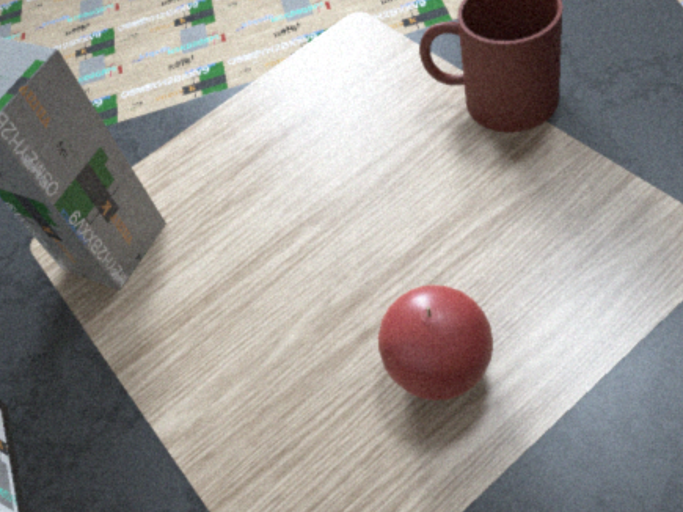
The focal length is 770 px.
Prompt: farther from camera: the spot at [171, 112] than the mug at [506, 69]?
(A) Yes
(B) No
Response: A

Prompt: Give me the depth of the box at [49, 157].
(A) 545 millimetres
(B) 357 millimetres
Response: A

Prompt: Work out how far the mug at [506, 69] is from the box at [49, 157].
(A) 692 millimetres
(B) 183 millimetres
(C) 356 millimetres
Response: C

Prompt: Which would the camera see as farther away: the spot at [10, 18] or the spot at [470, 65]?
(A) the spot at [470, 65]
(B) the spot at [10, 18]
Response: B

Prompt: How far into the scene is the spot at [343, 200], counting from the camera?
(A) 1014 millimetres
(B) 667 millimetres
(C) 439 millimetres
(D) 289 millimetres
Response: B

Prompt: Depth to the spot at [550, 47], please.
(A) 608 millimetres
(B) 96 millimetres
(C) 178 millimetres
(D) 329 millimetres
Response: A

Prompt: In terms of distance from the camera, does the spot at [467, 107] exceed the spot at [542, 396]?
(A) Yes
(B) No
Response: A

